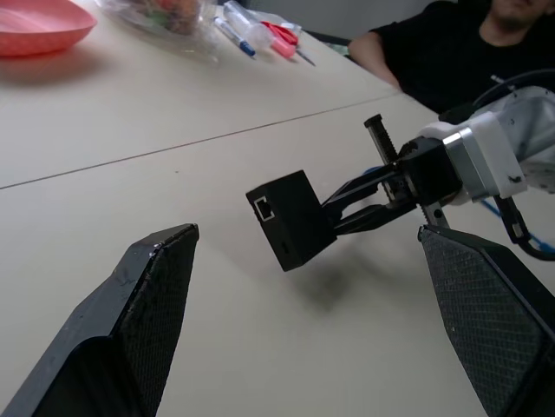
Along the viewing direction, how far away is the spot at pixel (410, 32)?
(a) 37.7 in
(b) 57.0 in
a
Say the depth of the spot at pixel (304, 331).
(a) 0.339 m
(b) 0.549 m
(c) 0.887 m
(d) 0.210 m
d
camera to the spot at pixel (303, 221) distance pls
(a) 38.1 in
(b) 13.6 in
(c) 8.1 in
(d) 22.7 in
c
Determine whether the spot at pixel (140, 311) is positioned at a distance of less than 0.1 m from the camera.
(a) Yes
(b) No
a
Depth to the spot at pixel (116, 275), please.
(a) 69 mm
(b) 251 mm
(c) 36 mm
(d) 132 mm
a
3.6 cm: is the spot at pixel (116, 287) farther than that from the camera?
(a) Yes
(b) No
a
